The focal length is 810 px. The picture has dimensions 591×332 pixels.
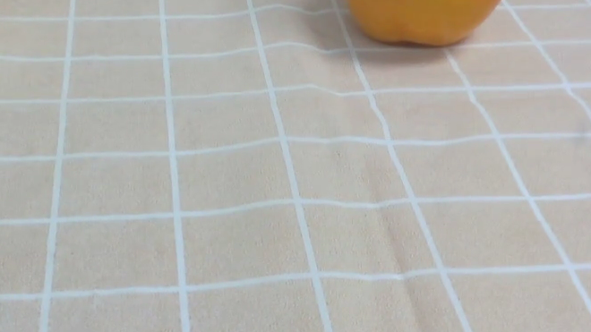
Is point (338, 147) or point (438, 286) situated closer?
point (438, 286)

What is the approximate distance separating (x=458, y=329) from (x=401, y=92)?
146mm

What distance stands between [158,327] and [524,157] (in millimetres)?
181

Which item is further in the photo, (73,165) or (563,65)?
(563,65)

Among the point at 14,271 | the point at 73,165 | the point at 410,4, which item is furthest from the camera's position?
the point at 410,4

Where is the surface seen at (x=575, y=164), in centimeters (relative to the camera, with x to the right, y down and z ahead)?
(11.9, 0.0, 36.3)

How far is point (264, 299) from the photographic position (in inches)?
11.27

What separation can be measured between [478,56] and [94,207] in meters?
0.216

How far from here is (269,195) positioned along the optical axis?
330mm

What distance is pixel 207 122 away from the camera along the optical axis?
367 millimetres

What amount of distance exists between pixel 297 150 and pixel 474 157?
7.6 cm

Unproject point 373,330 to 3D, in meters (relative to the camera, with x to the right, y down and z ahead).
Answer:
(0.027, 0.057, 0.279)

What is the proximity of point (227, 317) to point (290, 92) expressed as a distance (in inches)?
5.63

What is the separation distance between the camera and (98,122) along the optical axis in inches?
14.23

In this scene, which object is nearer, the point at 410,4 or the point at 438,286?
the point at 438,286

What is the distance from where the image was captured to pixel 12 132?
1.151ft

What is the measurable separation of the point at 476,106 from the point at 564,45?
0.272ft

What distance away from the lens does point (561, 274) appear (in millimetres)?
309

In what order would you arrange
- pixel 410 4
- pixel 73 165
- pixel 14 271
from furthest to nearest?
pixel 410 4 > pixel 73 165 > pixel 14 271

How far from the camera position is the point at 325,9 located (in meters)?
0.458

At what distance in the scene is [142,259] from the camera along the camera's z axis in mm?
297

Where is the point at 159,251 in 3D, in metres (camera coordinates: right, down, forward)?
(-0.051, 0.032, 0.301)

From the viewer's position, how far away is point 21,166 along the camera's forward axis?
1.094 feet
